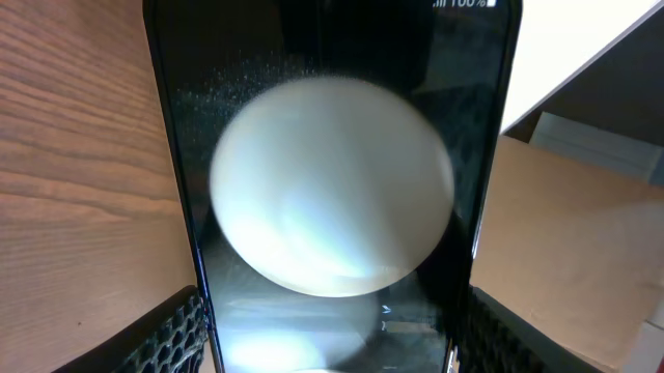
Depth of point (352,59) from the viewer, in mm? about 70 mm
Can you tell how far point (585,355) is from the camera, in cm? about 73.6 cm
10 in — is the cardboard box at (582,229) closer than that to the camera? no
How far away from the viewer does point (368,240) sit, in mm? about 85 mm
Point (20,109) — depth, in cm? about 19.4 cm
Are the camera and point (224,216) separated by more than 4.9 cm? yes
